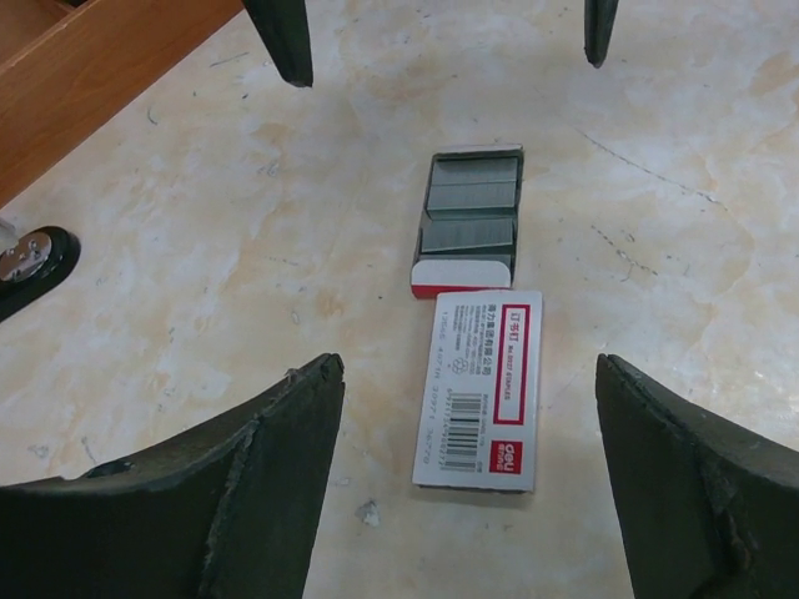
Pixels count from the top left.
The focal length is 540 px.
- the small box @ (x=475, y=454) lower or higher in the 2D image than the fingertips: lower
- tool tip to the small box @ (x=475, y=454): 0.036 metres
